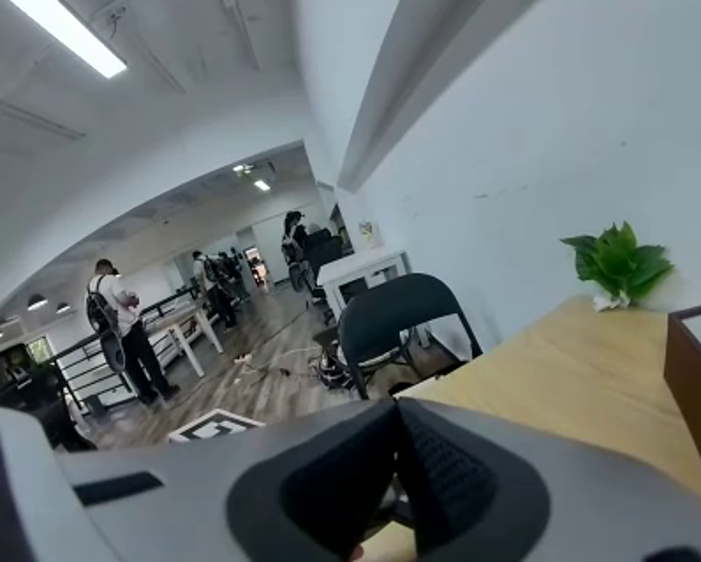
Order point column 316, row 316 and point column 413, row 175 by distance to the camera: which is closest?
point column 413, row 175
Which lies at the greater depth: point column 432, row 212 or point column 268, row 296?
point column 268, row 296
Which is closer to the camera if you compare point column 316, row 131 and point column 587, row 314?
point column 587, row 314
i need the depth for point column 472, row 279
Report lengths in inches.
about 38.6 inches
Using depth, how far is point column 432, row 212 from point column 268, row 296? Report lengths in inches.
about 183.5 inches
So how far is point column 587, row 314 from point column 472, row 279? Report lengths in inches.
about 23.5 inches
